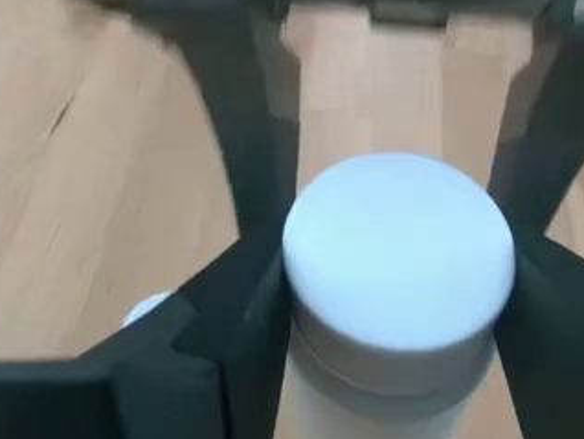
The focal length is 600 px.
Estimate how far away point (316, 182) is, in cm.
10.5
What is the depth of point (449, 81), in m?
0.427
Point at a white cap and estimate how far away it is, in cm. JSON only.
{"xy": [395, 228], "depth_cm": 10.0}
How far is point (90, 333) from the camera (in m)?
0.292
